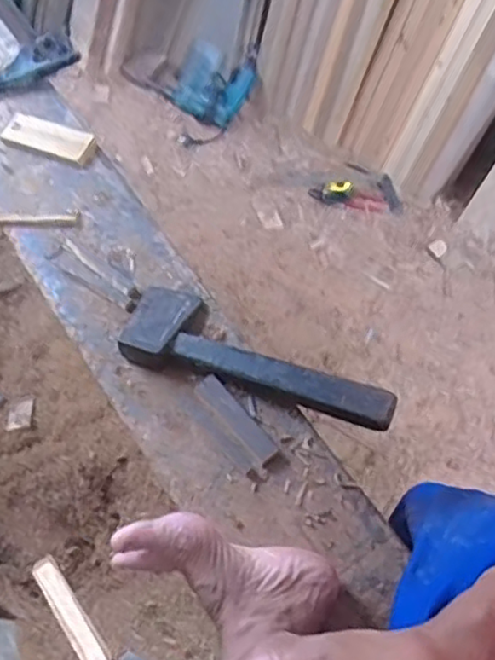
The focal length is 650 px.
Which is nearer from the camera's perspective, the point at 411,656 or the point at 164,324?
the point at 411,656

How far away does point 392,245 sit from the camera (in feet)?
5.402

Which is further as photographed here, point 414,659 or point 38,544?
point 38,544

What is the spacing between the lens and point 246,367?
75.0cm

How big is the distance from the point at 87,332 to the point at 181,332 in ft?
0.428

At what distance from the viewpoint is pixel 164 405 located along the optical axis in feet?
2.522

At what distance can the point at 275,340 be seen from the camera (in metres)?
1.534

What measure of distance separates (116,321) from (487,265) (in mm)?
1105

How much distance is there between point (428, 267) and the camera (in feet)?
5.328

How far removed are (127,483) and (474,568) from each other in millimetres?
745

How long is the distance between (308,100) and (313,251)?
382 millimetres

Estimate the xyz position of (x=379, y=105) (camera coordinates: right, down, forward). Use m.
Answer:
(0.327, -0.554, 1.645)

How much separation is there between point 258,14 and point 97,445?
3.833 ft

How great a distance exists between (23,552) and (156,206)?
93.0cm

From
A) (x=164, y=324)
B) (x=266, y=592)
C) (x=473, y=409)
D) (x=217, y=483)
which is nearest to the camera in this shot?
(x=266, y=592)

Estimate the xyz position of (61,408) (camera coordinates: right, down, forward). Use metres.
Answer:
(-0.371, 0.159, 1.297)

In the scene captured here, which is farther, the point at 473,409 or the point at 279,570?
the point at 473,409

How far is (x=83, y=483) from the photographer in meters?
1.175

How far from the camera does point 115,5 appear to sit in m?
1.719

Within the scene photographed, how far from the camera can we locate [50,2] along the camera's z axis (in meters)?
1.720

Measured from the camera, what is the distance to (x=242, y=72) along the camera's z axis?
177.5 cm

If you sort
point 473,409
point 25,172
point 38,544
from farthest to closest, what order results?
point 473,409, point 38,544, point 25,172

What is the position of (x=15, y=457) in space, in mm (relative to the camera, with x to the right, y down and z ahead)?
(-437, 242, 1219)
